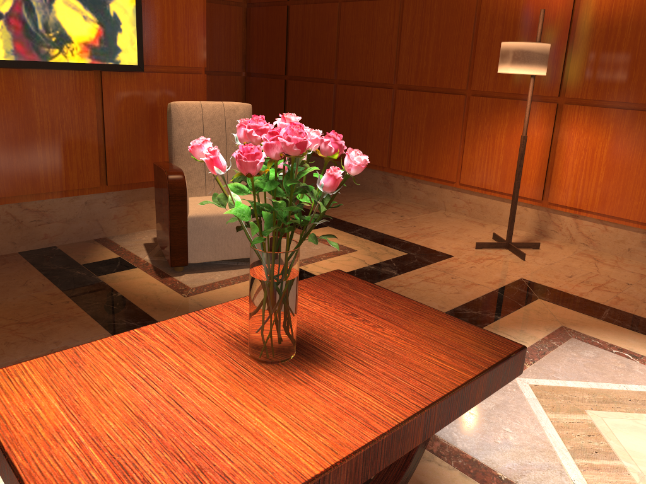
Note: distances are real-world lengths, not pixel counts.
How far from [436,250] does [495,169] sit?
1.10m

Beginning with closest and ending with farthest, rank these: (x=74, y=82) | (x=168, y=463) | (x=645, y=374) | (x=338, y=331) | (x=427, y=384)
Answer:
(x=168, y=463), (x=427, y=384), (x=338, y=331), (x=645, y=374), (x=74, y=82)

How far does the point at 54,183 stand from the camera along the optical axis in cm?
354

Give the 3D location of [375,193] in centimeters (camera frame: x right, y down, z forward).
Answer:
(54, -27, 570)

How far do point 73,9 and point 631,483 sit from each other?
141 inches

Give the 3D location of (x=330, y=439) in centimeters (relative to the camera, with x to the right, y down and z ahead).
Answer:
(1, 43, 109)

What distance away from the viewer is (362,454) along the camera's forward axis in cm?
107

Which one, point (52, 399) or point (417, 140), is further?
point (417, 140)

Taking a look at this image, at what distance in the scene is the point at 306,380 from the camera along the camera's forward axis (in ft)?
4.23

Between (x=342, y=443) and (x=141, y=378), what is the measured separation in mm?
489

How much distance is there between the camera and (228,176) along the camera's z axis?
3.69 metres

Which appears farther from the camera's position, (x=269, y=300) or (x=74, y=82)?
(x=74, y=82)

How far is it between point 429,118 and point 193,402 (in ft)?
14.0

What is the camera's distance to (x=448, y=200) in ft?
16.7

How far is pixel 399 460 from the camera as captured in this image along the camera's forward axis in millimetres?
1524

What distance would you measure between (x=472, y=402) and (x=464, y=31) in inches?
156

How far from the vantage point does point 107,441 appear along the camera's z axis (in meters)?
1.05

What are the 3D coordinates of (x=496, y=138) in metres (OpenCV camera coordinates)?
(1.42, -0.66, 4.59)

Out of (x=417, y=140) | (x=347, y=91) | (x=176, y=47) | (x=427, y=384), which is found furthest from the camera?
(x=347, y=91)

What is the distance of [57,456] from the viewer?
1.00 meters

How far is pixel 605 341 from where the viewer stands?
274 cm

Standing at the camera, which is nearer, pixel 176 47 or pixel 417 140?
pixel 176 47

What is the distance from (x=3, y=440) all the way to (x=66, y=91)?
2.88 meters
